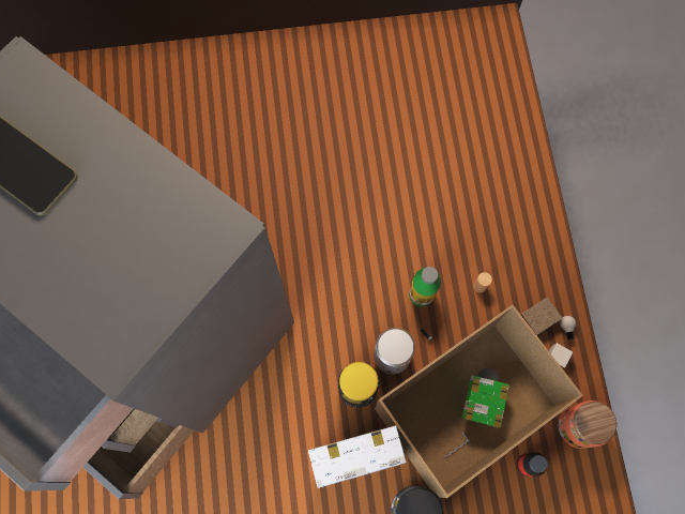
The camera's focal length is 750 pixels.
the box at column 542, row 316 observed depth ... 1.49 m
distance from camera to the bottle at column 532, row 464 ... 1.35 m
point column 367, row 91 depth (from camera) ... 1.67 m
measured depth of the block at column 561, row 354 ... 1.46 m
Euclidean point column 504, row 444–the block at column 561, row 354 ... 0.22 m
